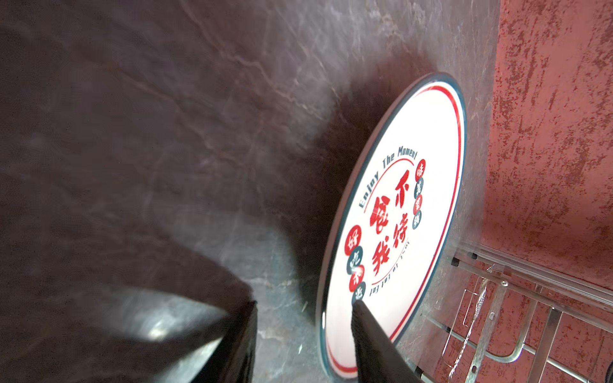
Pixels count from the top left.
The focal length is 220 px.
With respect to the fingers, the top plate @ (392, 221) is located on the right.
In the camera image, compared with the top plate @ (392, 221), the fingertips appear lower.
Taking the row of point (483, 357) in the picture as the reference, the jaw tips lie above it.
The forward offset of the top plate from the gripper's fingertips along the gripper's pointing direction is 7.8 centimetres.
